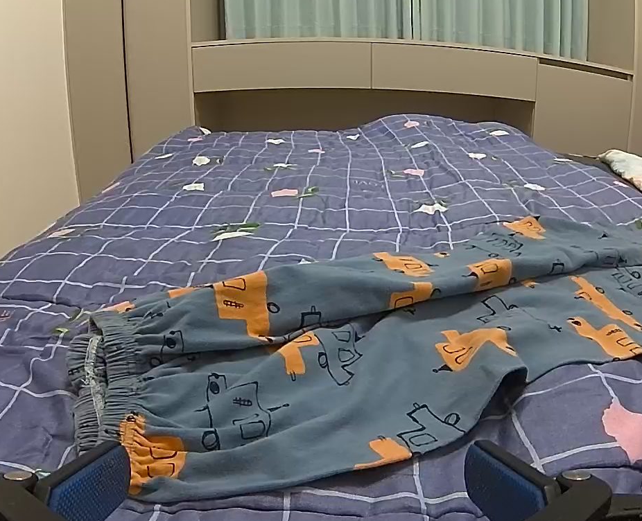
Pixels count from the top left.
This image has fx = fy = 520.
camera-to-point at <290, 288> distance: 39.1 centimetres
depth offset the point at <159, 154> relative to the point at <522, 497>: 111.2 centimetres
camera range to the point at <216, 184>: 87.6 centimetres
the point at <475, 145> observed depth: 117.7 centimetres
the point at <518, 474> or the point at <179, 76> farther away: the point at <179, 76>
